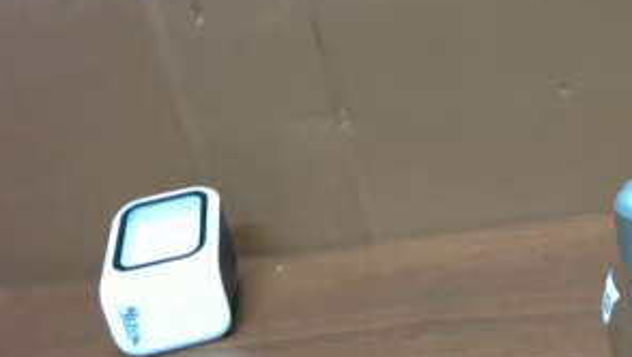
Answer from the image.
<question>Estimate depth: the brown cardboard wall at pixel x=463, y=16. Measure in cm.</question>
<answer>55.9</answer>
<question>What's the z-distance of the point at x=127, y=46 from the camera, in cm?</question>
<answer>65.4</answer>
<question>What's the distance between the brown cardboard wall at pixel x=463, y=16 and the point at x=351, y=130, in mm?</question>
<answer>137</answer>
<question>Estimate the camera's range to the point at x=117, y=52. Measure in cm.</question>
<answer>66.0</answer>
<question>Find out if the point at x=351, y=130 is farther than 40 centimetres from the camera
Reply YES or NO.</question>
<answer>YES.</answer>
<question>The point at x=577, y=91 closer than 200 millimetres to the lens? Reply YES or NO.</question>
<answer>NO.</answer>
